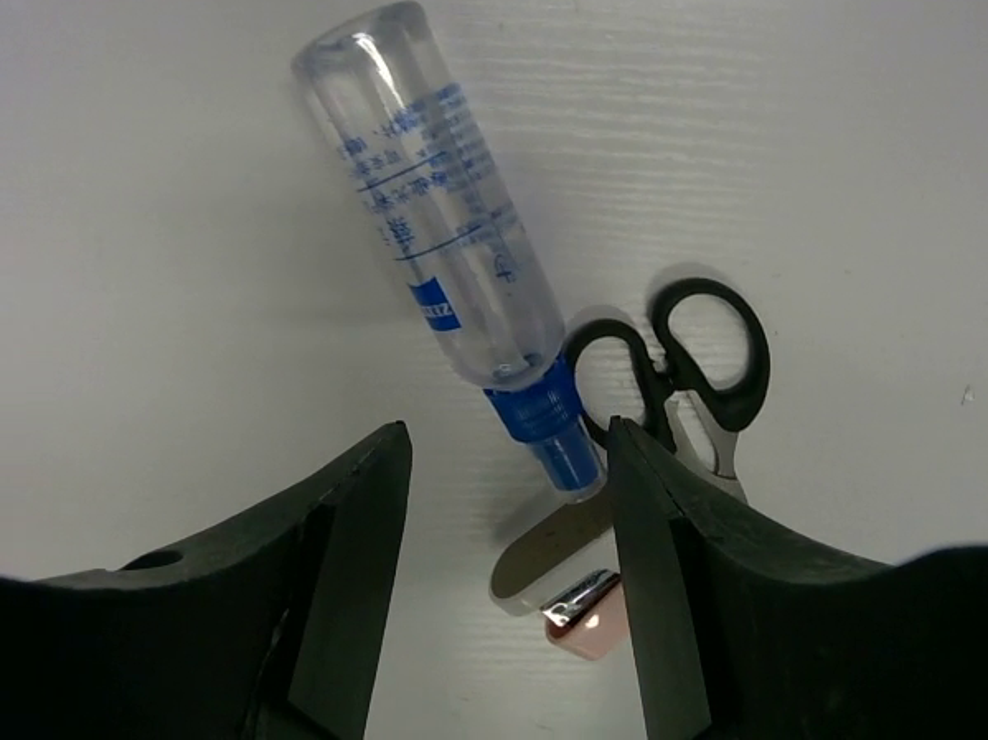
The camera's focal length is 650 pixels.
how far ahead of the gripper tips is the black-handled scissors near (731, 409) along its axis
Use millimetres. 30mm
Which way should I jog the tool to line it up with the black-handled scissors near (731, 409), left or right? Right
